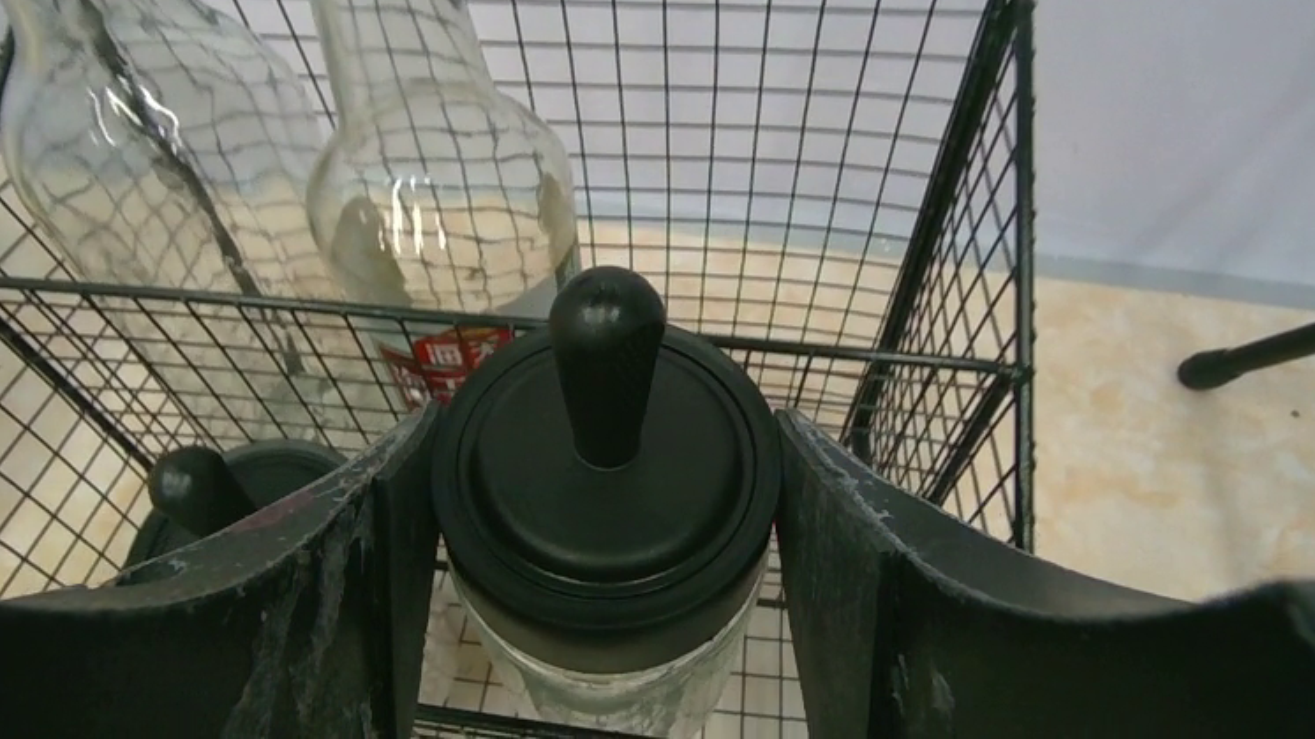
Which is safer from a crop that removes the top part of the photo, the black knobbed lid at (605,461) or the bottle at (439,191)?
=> the black knobbed lid
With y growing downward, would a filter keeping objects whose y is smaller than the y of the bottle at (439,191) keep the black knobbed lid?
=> no
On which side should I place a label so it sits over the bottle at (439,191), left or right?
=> left
